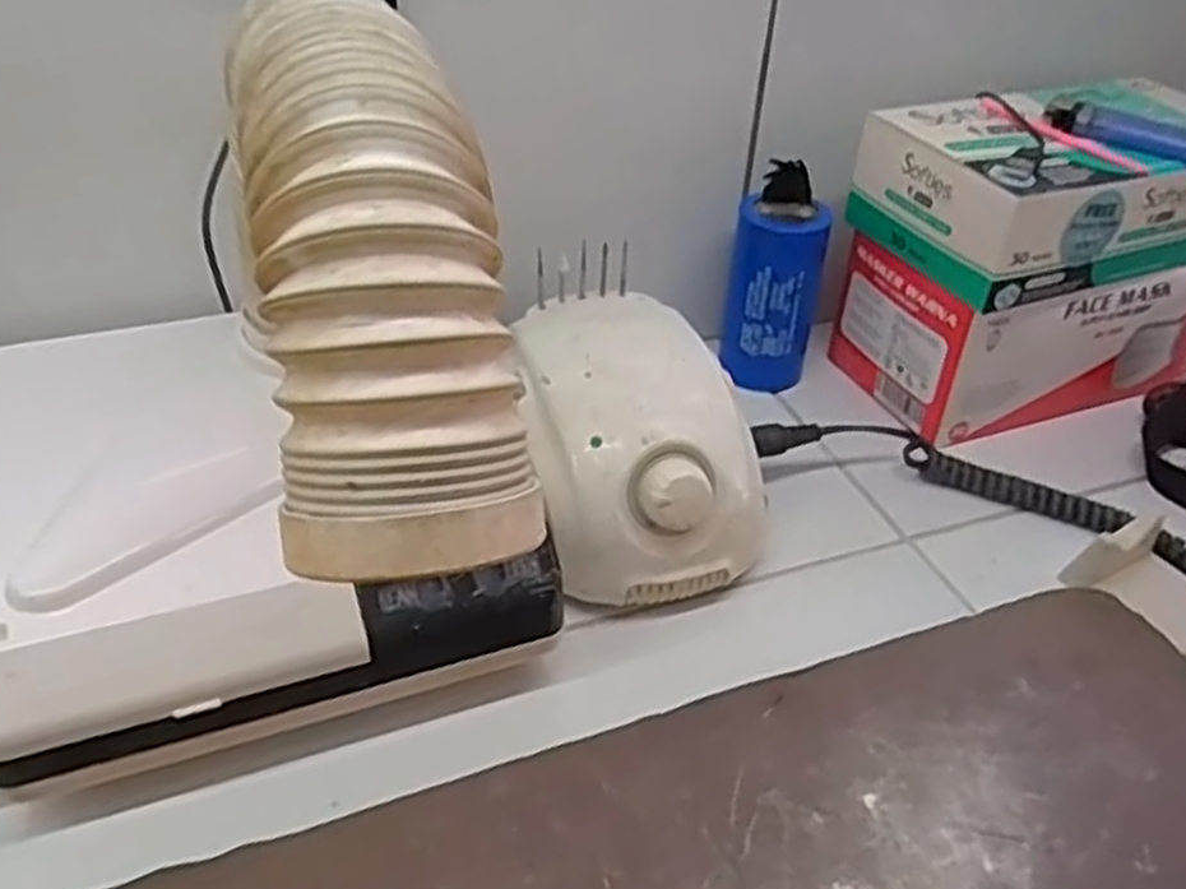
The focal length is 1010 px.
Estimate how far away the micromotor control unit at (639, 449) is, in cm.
45.9
